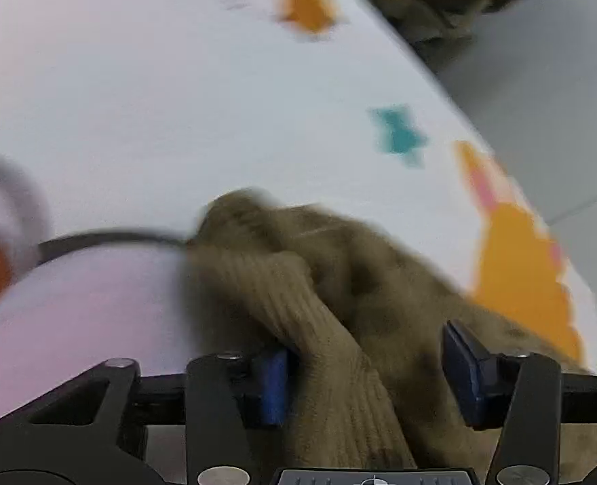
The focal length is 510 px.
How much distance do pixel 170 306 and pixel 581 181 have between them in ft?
3.307

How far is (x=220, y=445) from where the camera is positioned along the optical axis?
7.4 cm

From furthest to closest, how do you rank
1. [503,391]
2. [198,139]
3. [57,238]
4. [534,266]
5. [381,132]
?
1. [534,266]
2. [381,132]
3. [198,139]
4. [57,238]
5. [503,391]

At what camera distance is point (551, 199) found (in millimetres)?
992

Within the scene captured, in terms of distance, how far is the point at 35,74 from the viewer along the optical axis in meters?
0.161

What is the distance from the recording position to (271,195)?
8.74 inches

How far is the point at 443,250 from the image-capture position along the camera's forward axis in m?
0.304

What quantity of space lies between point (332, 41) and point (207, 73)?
0.365ft

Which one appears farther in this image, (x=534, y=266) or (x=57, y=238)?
(x=534, y=266)

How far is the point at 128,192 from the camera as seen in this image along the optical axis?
17.3 centimetres

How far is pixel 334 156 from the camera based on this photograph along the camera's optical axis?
0.866 ft

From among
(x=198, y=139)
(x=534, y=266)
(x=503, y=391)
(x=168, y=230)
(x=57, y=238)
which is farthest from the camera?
(x=534, y=266)

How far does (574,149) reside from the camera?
990 millimetres

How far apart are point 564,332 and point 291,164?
29.3 cm

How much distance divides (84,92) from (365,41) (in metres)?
0.216

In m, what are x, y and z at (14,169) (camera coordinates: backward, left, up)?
(-0.146, 0.092, 0.021)

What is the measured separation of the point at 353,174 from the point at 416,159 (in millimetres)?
69

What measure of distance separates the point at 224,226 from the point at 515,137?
1.146 metres

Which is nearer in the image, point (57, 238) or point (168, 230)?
point (57, 238)

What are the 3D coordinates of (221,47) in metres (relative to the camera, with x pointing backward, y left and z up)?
(-0.232, 0.039, 0.092)

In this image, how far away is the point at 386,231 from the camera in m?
0.271

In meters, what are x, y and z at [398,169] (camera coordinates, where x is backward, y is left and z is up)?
(-0.303, -0.060, 0.044)

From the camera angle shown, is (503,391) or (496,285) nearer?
(503,391)
